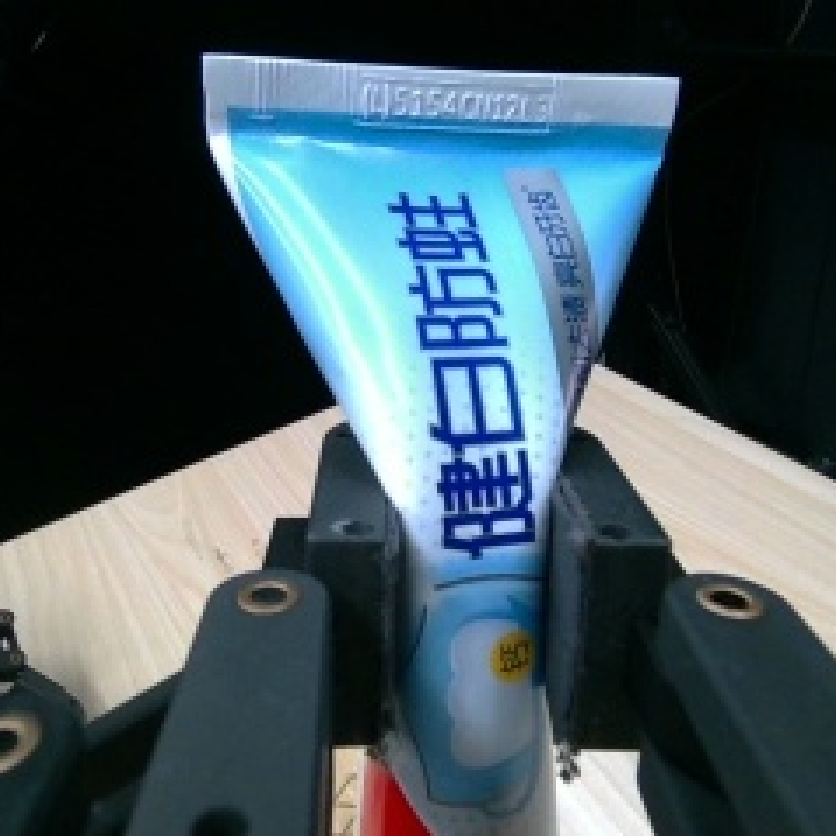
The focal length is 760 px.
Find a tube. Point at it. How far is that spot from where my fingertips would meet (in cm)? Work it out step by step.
Where the fingertips would meet: pixel (440, 463), depth ≈ 11.2 cm
Tube: pixel (463, 404), depth ≈ 8.6 cm
Ahead = object depth - fingertip depth = 8.6 - 11.2 = -2.6 cm
Right of the fingertips ≈ 0.1 cm
Down from the fingertips ≈ -0.8 cm
Distance = √(ahead² + right² + down²) = √((-2.6)² + 0.1² + (-0.8)²) = 2.7 cm
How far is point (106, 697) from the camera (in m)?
0.40
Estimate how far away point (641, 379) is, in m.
1.53
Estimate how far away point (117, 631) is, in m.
0.45
